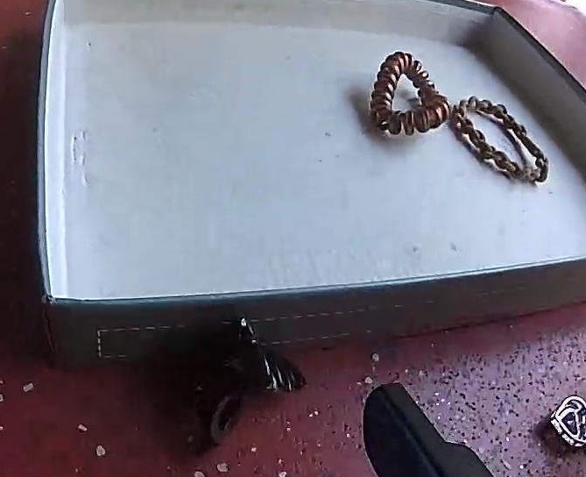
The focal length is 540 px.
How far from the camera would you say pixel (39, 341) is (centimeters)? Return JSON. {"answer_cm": 14.7}
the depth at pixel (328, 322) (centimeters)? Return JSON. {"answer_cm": 15.6}
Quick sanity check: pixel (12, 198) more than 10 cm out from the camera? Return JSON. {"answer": true}
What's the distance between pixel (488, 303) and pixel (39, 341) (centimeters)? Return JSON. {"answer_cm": 14.9}
